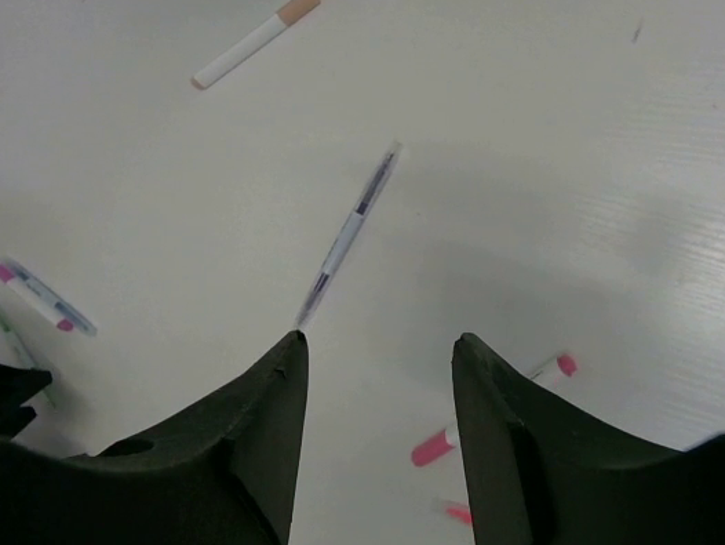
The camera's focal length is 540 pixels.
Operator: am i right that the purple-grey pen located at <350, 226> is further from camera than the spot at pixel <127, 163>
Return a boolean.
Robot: False
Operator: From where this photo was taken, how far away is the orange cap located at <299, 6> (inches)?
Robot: The camera is 15.0in from the orange cap located at <299, 6>.
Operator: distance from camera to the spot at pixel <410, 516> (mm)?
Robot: Somewhere near 364mm.
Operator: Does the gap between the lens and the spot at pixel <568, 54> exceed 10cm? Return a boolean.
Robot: True
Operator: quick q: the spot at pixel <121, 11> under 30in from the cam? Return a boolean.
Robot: True
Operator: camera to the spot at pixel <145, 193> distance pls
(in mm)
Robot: Its depth is about 469mm.
